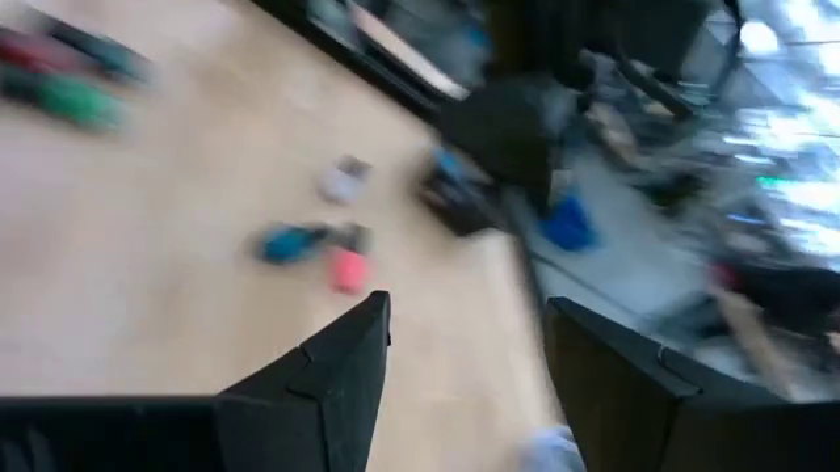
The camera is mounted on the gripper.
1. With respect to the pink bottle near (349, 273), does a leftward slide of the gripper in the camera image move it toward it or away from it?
toward it
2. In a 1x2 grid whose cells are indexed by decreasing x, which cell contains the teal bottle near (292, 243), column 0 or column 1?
column 1
